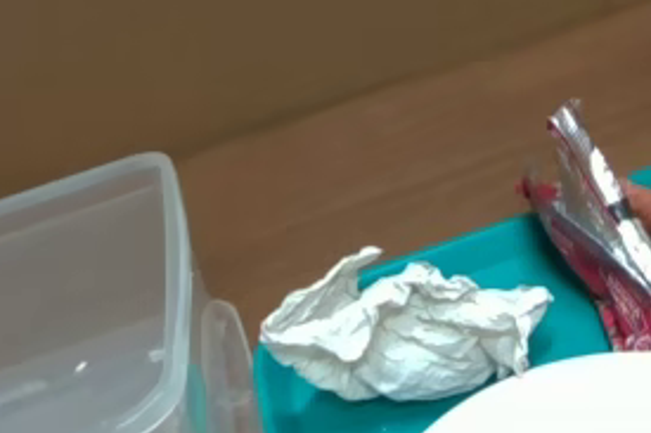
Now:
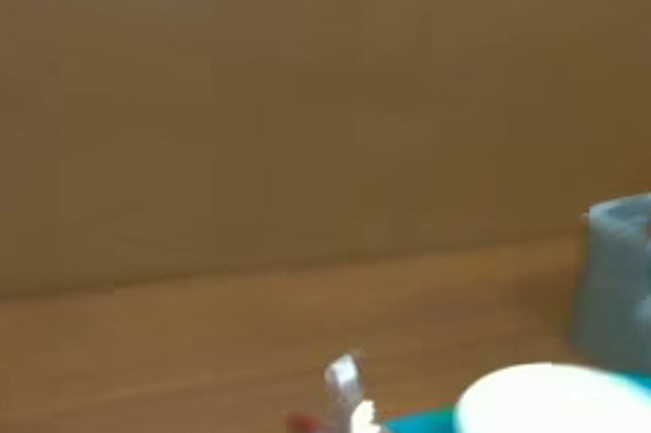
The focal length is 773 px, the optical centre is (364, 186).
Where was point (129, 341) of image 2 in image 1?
[345, 154]
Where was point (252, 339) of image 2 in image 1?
[466, 127]
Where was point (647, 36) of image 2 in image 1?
out of view
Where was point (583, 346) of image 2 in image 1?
out of view
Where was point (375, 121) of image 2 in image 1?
out of view
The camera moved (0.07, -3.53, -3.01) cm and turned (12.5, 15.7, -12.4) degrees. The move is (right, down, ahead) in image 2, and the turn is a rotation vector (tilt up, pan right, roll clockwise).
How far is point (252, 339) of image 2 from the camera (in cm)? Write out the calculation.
Same point in image 1: (466, 127)
Lens distortion: small
Corrected for the turn = (466, 127) rotated by (-12.5, -15.7, 12.4) degrees = (245, 297)
Shift in y = 297 - 339 = -42 px
Pixels from centre = 297 - 186 = 111 px
Depth = (focal length × move down - pixels from centre × move ahead) / shift = (773 × (-3.53) - 111 × (-3.01)) / (-42) = (-2728.69 - (-334.11)) / (-42) = -2394.58 / (-42) = 57.0 cm
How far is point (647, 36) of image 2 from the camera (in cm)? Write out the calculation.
Same point in image 1: out of view, so can't triangulate
Depth by eye ≈ 76.4 cm
